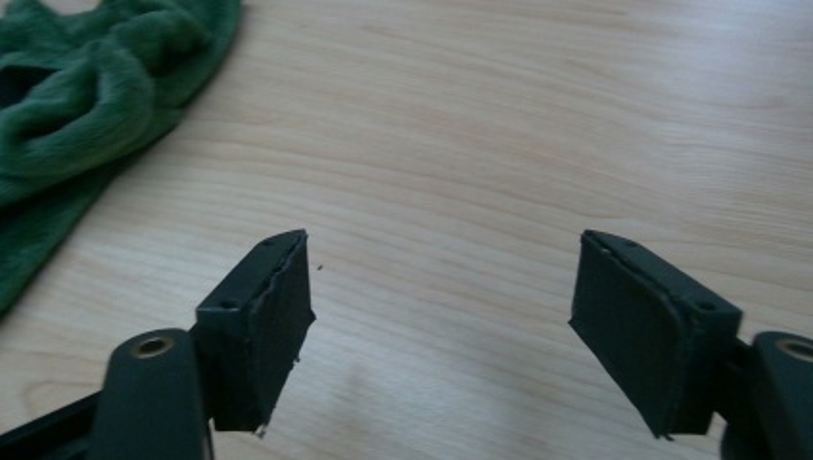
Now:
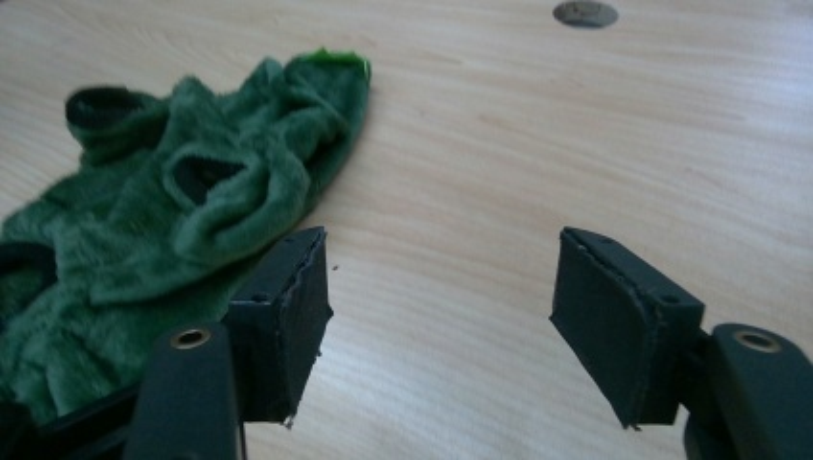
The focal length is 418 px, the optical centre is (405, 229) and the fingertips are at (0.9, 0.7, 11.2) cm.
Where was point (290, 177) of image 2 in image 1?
[123, 75]
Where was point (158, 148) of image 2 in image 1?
out of view
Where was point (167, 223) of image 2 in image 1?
out of view
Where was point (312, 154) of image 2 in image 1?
[159, 58]
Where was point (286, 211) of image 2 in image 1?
[123, 115]
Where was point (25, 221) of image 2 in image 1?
out of view
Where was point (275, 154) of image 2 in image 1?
[103, 51]
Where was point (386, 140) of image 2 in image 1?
[260, 55]
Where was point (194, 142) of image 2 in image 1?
[16, 52]
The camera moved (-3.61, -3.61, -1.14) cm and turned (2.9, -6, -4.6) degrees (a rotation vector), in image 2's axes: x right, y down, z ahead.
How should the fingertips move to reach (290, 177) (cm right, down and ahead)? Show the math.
Match in image 1: (123, 75)
Lens distortion: small
With the camera's turn undone = (123, 75) rotated by (-2.9, 6, 4.6) degrees = (198, 88)
Parallax in x = 198 - 290 = -92 px
Pixels from centre = 198 - 405 = -207 px
Depth = (focal length * move right - pixels from centre * move ahead) / parallax = (418 * (-3.61) - (-207) * (-1.14)) / (-92) = (-1508.98 - 235.98) / (-92) = -1744.96 / (-92) = 19.0 cm
Right of the camera = (x - centre x) * depth / focal length = (290 - 405) * 19.0 / 418 = -5.2 cm
Down from the camera = (y - centre y) * depth / focal length = (177 - 229) * 19.0 / 418 = -2.4 cm
From the fingertips = (right, down, depth) - fingertips = (-5.2, -2.4, 19.0) - (0.9, 0.7, 11.2) = (-6.1, -3.1, 7.8) cm
Would closing now pinch that exact spot? no
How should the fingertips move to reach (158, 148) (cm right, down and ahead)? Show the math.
Match in image 1: out of view, so can't triangulate
Estimated depth ≈ 22.4 cm
Right of the camera ≈ -13.4 cm
Down from the camera ≈ -4.4 cm
From the fingertips = (right, down, depth) - fingertips = (-13.4, -4.4, 22.4) - (0.9, 0.7, 11.2) = (-14.3, -5.1, 11.2) cm
Would closing now pinch that exact spot? no
